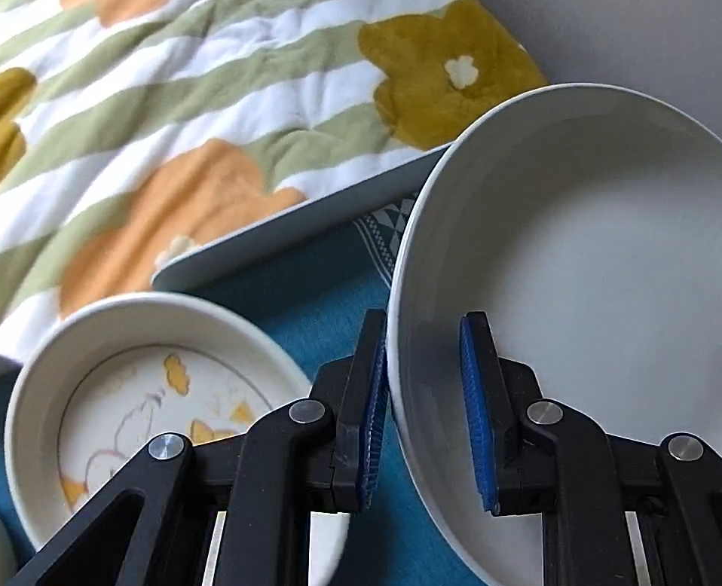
The quilt seen at x=124, y=85 has a depth from the camera of 47.1 cm.
Of the large white plate seen at x=607, y=289 and the shallow dish seen at x=124, y=410, the more distant from the viewpoint is the shallow dish.
The 3D distance between the shallow dish seen at x=124, y=410 and the point at x=133, y=352 comes to 3.2 cm.
The camera sees the point at x=93, y=293 at a depth of 41.0 cm.
Checking the point at x=129, y=348 against the point at x=557, y=533, the one with less depth is the point at x=557, y=533.
In camera coordinates, the point at x=133, y=352 has a depth of 21.9 cm.
In the real scene, the large white plate seen at x=607, y=289 and the quilt seen at x=124, y=85 are separated by 55.2 cm, point to point.
Measured from the camera, the closer of the point at x=136, y=6 and the point at x=327, y=492 is the point at x=327, y=492.
